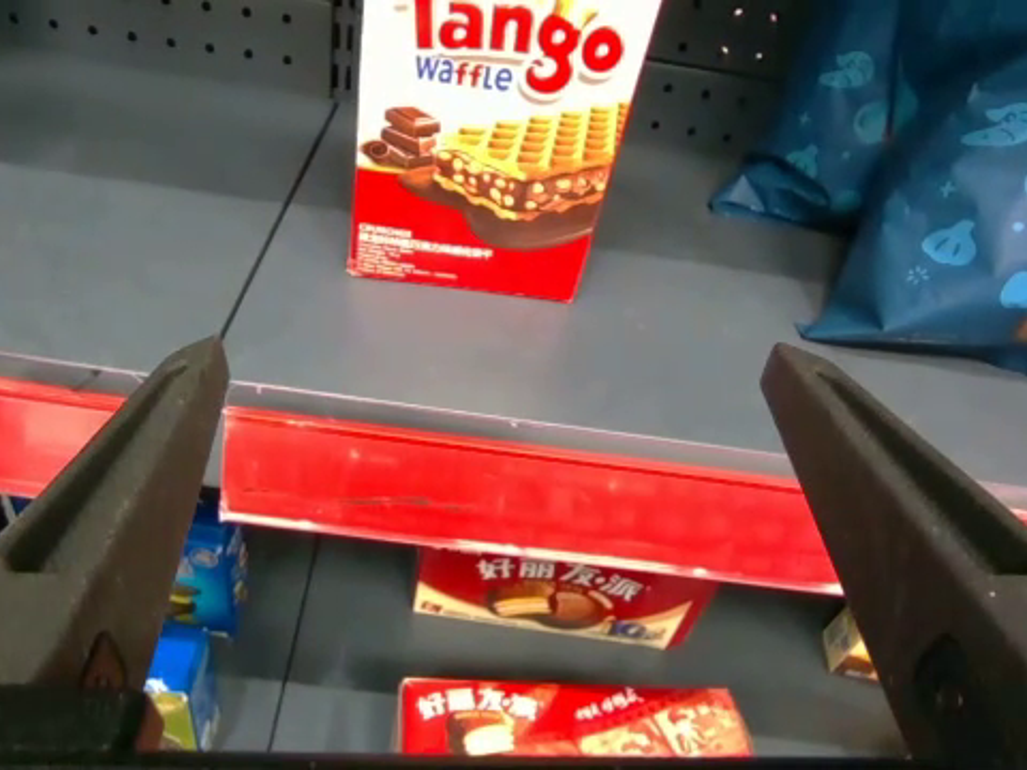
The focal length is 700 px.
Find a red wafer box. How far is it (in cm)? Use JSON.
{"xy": [469, 717], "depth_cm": 49.5}
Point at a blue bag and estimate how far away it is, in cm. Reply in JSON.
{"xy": [989, 276], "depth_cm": 29.3}
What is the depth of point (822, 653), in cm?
70.9
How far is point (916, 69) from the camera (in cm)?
36.2
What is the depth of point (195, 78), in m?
0.465
